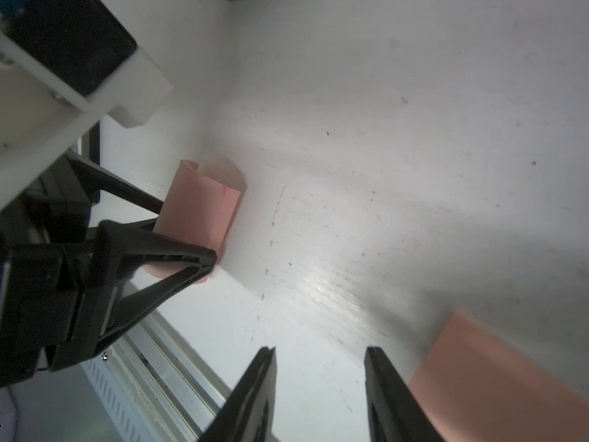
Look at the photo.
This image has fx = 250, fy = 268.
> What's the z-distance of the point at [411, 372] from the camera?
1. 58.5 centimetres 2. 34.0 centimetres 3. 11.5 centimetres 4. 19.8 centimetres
3.
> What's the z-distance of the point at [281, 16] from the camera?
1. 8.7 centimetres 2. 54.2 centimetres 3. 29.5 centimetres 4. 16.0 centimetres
4.
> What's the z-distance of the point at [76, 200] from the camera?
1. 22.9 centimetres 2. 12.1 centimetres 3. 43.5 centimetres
2.
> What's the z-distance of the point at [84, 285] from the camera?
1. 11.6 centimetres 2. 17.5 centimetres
1.
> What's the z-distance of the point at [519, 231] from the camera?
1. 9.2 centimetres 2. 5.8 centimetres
1.
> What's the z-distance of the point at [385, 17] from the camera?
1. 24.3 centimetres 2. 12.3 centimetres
2.
